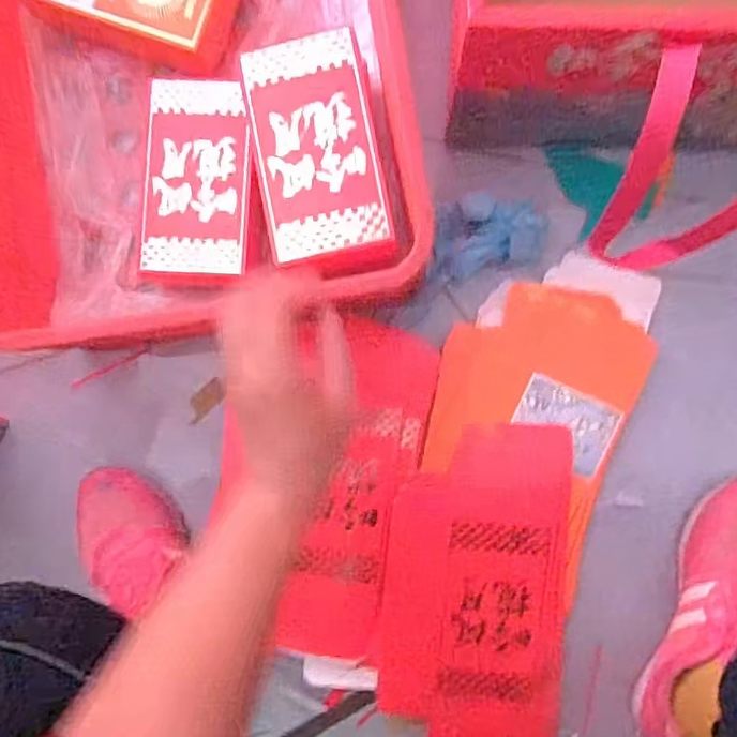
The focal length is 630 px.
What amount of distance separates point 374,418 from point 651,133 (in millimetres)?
304

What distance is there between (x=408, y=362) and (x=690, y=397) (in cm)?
25.9

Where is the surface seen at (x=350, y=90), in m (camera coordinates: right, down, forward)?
(-0.013, -0.205, 0.462)

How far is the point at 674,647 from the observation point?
1.681 ft

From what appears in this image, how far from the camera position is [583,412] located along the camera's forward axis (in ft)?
1.776

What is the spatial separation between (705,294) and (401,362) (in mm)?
277

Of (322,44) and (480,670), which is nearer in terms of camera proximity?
(322,44)

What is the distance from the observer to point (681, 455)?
56.9cm

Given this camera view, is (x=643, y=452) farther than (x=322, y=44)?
Yes

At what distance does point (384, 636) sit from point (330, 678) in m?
0.065

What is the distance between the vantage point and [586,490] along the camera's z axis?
0.541m

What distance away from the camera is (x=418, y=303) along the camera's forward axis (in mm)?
565

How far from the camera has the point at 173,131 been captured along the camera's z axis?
1.732 ft

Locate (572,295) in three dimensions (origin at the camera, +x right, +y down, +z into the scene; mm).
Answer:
(181, -65, 553)

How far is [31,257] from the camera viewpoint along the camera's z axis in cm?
53.8

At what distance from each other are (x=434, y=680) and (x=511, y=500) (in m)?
0.173

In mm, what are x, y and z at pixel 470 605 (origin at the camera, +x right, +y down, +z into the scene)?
(89, 207, 547)

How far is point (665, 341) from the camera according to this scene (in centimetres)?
56.4

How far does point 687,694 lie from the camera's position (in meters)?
0.484

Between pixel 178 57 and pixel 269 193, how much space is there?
217 millimetres
